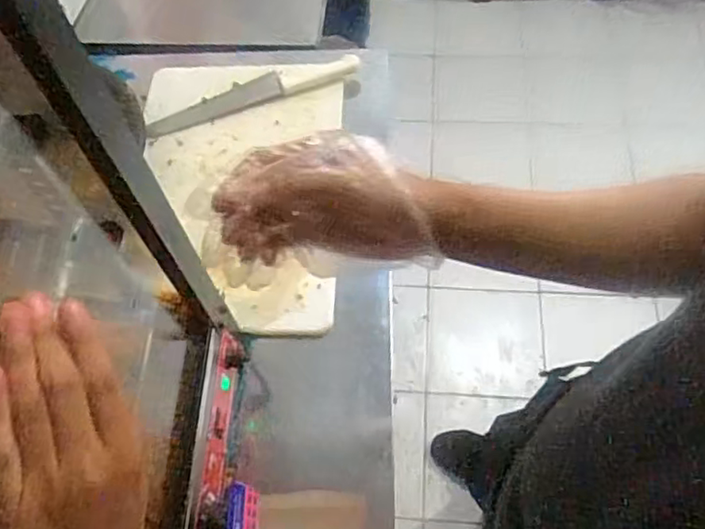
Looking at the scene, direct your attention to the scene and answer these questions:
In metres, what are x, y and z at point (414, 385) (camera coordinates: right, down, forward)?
(0.152, 0.296, 1.532)

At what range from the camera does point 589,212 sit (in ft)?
1.51

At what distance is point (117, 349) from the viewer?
0.56 m

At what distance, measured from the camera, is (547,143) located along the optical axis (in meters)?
2.05

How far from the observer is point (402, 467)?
144.1cm

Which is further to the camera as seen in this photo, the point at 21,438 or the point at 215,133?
the point at 215,133

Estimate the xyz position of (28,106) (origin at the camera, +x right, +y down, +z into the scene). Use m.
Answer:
(-0.197, -0.096, 0.381)

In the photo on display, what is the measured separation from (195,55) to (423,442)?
38.53 inches

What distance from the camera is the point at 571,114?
1981 mm

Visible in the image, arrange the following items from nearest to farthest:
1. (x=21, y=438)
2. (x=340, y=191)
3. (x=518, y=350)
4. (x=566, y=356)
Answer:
(x=21, y=438)
(x=340, y=191)
(x=566, y=356)
(x=518, y=350)

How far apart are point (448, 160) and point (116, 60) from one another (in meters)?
1.25

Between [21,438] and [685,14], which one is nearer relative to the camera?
[21,438]

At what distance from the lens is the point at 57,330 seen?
0.33 m

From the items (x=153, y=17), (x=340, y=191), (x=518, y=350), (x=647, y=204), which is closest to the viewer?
(x=340, y=191)

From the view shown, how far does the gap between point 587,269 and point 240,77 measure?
0.63 metres

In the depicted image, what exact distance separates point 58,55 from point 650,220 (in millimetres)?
413

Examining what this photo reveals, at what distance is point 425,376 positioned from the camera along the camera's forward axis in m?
1.54

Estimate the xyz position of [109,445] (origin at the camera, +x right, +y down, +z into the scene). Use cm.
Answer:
(-12.6, 9.4, 32.5)

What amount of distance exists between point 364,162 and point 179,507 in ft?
1.19

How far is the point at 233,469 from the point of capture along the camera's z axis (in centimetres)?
68.1

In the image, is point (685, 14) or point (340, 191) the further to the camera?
point (685, 14)

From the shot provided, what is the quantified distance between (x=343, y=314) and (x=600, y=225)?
0.36m

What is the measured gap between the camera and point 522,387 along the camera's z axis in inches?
59.69
